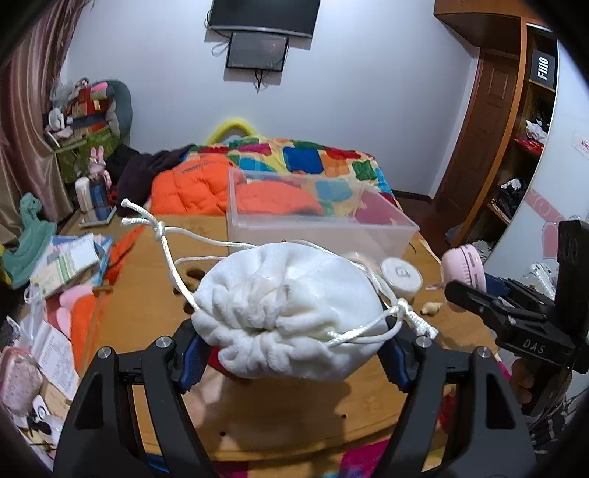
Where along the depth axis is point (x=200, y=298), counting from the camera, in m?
Around 0.079 meters.
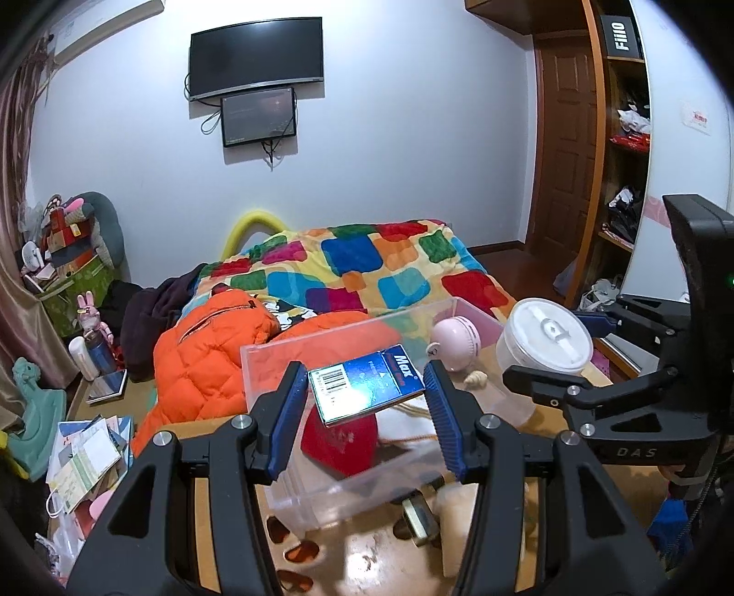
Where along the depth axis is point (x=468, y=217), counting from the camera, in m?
Around 2.026 meters.
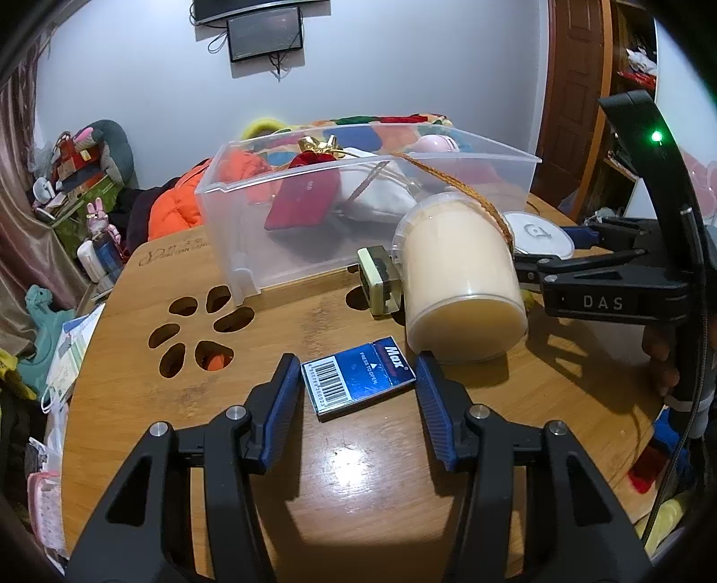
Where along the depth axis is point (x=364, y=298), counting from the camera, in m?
Around 0.169 meters.
